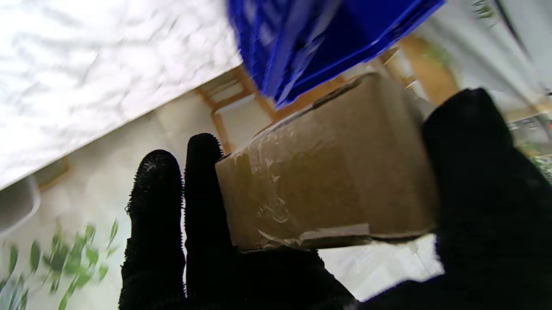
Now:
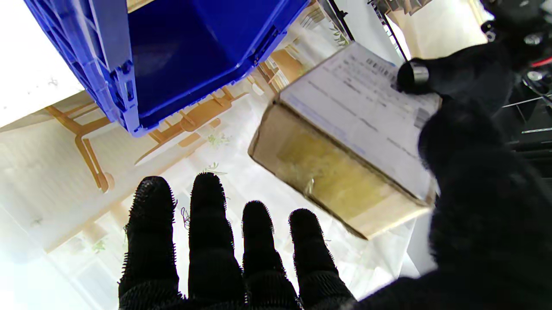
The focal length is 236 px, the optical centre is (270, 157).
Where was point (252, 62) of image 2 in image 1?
[391, 37]
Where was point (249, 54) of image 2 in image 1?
[389, 30]
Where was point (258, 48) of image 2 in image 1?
[402, 22]
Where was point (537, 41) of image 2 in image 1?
out of view
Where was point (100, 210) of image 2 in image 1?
hidden
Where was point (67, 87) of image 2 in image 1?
[219, 67]
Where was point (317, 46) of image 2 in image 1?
[449, 21]
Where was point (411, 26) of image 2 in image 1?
out of view
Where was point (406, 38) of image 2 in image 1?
out of view
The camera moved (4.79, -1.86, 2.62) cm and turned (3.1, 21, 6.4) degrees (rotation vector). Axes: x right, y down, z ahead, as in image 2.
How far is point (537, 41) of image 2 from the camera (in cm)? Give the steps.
In image 1: out of view, so can't triangulate
Estimated depth ≈ 18.9 cm
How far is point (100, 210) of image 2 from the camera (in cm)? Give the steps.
In image 1: hidden, so can't triangulate
Estimated depth ≈ 50.6 cm
